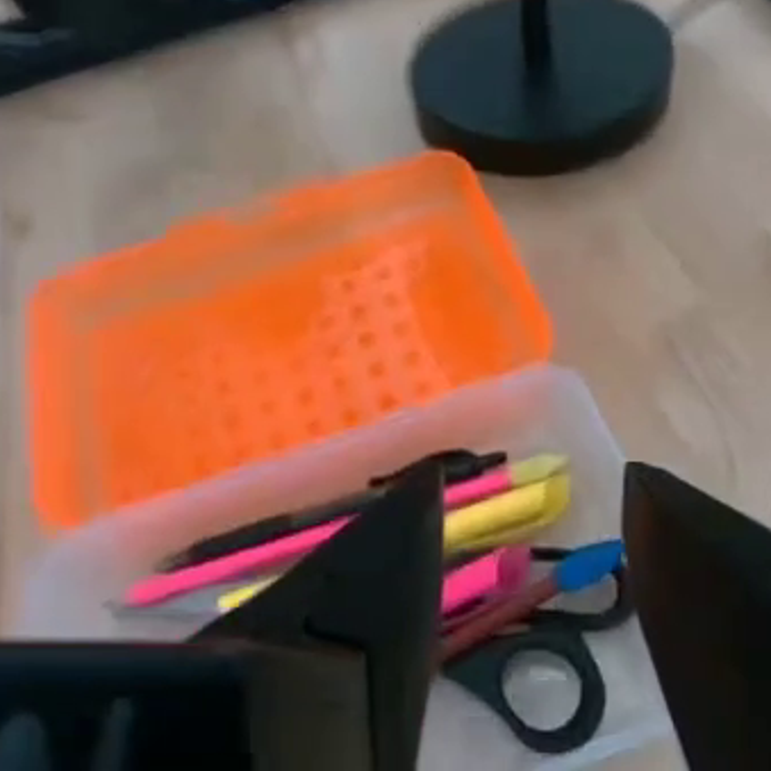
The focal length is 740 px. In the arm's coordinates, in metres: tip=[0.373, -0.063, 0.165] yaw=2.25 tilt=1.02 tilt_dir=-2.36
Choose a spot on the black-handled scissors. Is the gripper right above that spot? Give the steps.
Black-handled scissors: pixel (542, 678)
Where the gripper would land: (570, 720)
Error right in the image ≈ -0.009 m
Error up in the image ≈ 0.013 m
Image right, in the arm's axes = (cos(yaw), sin(yaw)) = (cos(2.25), sin(2.25)) = (-0.628, 0.778)
Image up, in the arm's axes = (-sin(yaw), cos(yaw)) = (-0.778, -0.628)
Move = error right * image right + error up * image up = -0.009 * (-0.628, 0.778) + 0.013 * (-0.778, -0.628) = (-0.004, -0.015) m
Goal = tip + move = (0.373, -0.063) + (-0.004, -0.015) = (0.369, -0.078) m
Length of the move = sqrt((-0.004)^2 + (-0.015)^2) = 0.016 m
Lined up (within 0.02 m)? 0.016 < 0.02, so yes
